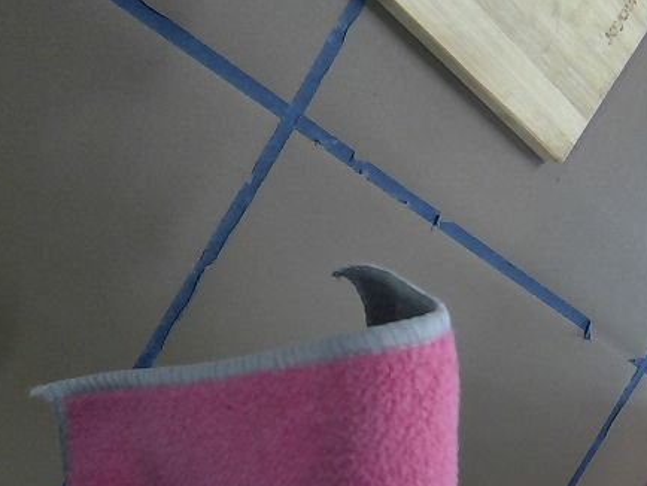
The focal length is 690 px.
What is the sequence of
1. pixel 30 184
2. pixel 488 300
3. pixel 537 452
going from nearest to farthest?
pixel 30 184, pixel 488 300, pixel 537 452

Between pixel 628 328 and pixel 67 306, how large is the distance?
1.453 ft

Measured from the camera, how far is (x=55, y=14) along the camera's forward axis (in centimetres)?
35.9

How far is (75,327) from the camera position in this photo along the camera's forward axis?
39.5 centimetres

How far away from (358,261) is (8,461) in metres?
0.241

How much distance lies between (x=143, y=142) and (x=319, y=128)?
0.105 m

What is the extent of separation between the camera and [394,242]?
18.35 inches

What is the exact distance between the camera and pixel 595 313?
0.556 m

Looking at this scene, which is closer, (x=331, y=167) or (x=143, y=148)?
(x=143, y=148)

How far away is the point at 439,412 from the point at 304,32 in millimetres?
305

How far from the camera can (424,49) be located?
0.445 m

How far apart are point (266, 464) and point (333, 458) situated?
2.0cm

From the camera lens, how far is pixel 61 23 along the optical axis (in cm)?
36.1

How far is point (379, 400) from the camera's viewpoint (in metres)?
0.151

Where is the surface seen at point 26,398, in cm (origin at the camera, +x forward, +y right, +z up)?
(39.2, -16.8, -8.8)

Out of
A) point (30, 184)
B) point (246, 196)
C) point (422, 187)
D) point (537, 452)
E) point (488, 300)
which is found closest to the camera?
point (30, 184)

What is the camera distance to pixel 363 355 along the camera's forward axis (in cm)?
15.5

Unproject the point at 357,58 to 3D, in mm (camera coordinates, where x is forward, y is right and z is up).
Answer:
(428, 20, 111)

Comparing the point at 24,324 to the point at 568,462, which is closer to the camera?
the point at 24,324

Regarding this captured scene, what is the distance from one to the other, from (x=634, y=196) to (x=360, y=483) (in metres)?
0.472

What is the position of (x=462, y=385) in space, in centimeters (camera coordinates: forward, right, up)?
(51.7, 10.6, -10.8)

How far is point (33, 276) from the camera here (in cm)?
38.1

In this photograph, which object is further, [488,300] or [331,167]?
[488,300]
